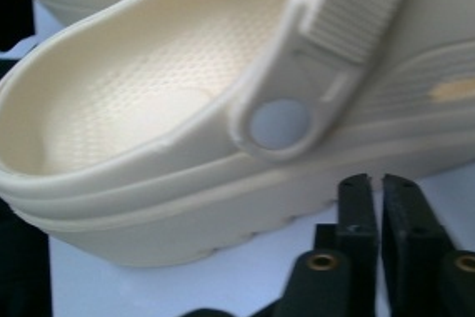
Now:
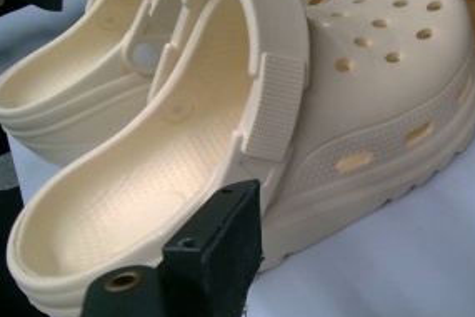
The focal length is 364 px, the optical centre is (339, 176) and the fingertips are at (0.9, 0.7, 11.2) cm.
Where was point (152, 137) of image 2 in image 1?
[182, 9]
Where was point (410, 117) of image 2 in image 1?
out of view
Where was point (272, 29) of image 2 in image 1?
out of view
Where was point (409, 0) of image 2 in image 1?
out of view
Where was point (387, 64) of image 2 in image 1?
out of view
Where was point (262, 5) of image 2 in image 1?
out of view
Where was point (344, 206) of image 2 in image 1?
[426, 150]
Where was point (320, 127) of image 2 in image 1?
[428, 23]
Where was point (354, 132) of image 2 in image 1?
out of view
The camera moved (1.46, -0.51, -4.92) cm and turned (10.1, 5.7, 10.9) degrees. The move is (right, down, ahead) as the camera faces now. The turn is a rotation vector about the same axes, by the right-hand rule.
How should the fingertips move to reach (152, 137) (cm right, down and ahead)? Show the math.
Same point in image 1: (182, 9)
Lens distortion: small
Without the rotation = (182, 9) rotated by (-10.1, -5.7, -10.9) degrees = (124, 110)
Disparity in x = 124 − 152 = -28 px
Pixels from centre = 124 − 339 = -215 px
Depth = (focal length × move right − pixels from centre × move ahead) / disparity = (364 × 1.46 − (-215) × (-4.92)) / (-28) = (531.44 − 1057.8) / (-28) = -526.36 / (-28) = 18.8 cm
Right of the camera = (x − centre x) × depth / focal length = (152 − 339) × 18.8 / 364 = -9.7 cm
Down from the camera = (y − centre y) × depth / focal length = (137 − 176) × 18.8 / 364 = -2.0 cm
Offset = (right, down, depth) − fingertips = (-9.7, -2.0, 18.8) − (0.9, 0.7, 11.2) = (-10.6, -2.7, 7.6) cm
Would the fingertips close on that exact spot? no
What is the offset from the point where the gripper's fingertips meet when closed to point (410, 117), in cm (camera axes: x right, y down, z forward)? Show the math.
Same point in image 1: out of view, so can't triangulate
Estimated depth ≈ 16.6 cm
Right of the camera = (x − centre x) × depth / focal length = (410 − 339) × 16.6 / 364 = 3.2 cm
Down from the camera = (y − centre y) × depth / focal length = (117 − 176) × 16.6 / 364 = -2.7 cm
Offset = (right, down, depth) − fingertips = (3.2, -2.7, 16.6) − (0.9, 0.7, 11.2) = (2.3, -3.4, 5.4) cm
Would the fingertips close on that exact spot? no
